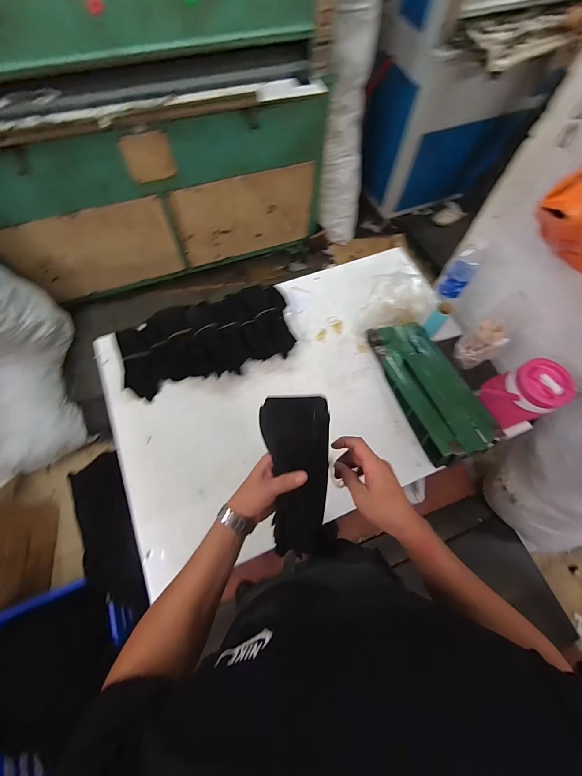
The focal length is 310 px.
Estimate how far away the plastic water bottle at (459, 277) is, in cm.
99.6
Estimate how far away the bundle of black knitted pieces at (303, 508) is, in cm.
45.3
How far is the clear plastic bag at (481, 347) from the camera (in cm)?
101.4
